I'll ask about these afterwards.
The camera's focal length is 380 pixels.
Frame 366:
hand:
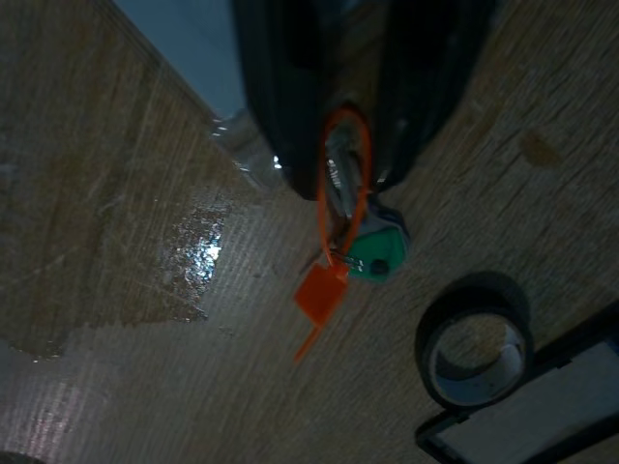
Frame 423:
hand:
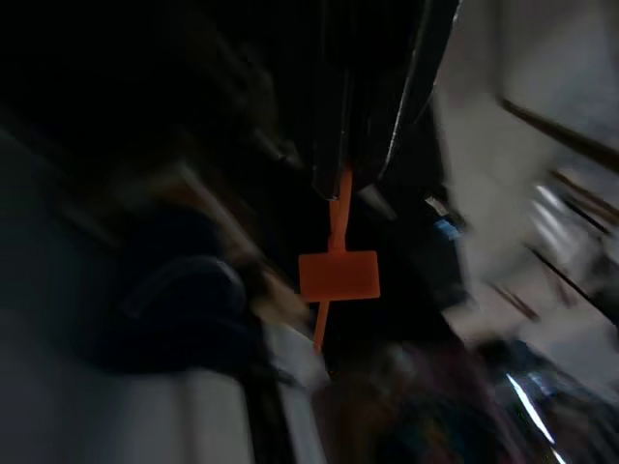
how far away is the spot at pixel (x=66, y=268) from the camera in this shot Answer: 877 mm
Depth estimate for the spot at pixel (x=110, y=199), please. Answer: 930 mm
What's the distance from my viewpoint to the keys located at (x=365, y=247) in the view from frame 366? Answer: 130 mm
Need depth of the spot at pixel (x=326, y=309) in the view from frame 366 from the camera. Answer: 140 mm
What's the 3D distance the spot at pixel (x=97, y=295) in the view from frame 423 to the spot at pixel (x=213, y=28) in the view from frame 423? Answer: 703 mm
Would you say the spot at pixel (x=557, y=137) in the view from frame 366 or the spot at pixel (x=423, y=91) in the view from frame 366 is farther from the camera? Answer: the spot at pixel (x=557, y=137) in the view from frame 366
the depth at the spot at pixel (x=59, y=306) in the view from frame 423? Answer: 844 mm
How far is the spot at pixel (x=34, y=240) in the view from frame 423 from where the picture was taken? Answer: 846 mm
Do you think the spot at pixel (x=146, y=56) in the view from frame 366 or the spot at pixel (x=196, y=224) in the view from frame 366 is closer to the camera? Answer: the spot at pixel (x=146, y=56) in the view from frame 366
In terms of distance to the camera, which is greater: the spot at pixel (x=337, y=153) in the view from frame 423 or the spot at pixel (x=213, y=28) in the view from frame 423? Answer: the spot at pixel (x=213, y=28) in the view from frame 423
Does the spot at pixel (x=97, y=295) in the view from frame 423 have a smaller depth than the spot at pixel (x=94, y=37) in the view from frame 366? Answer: no
